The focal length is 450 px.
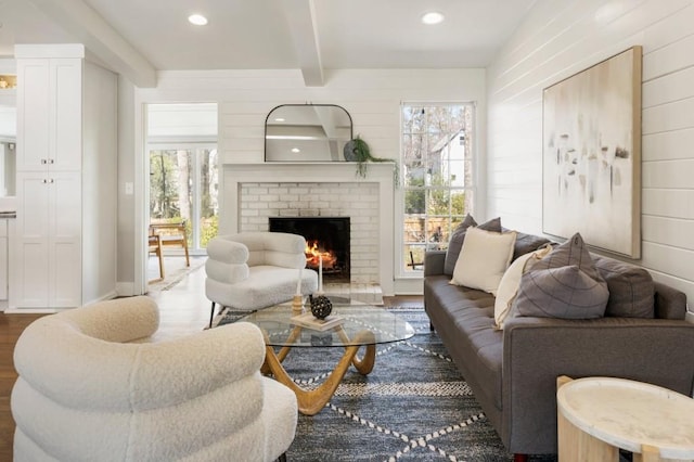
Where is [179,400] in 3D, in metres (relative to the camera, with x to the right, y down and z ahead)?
(-0.40, 0.41, 1.08)

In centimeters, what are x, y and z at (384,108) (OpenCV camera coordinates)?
(41, -133, 491)

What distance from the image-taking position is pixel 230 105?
4.89 metres

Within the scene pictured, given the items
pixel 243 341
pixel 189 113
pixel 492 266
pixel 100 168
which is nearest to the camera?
pixel 243 341

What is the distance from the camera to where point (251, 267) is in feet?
13.4

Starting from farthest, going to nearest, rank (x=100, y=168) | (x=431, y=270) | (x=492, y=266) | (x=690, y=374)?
(x=100, y=168)
(x=431, y=270)
(x=492, y=266)
(x=690, y=374)

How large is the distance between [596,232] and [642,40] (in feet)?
3.39

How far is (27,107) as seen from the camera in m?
4.18

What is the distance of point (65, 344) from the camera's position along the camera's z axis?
3.62 ft

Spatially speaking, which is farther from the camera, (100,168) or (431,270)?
(100,168)

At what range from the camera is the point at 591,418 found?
1330mm

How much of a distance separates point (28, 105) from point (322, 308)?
365 cm

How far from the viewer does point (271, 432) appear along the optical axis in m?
1.32

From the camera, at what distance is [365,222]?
16.4 ft

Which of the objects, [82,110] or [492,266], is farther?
[82,110]

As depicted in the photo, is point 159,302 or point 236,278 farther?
point 159,302

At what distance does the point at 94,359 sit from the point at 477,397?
1662 millimetres

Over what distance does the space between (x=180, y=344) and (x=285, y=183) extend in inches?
154

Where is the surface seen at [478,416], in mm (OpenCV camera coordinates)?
(658, 928, 2238)

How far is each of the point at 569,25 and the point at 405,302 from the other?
2849mm

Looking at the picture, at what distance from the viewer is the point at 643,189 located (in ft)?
7.43

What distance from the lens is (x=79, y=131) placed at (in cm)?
421

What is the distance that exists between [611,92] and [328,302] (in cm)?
195
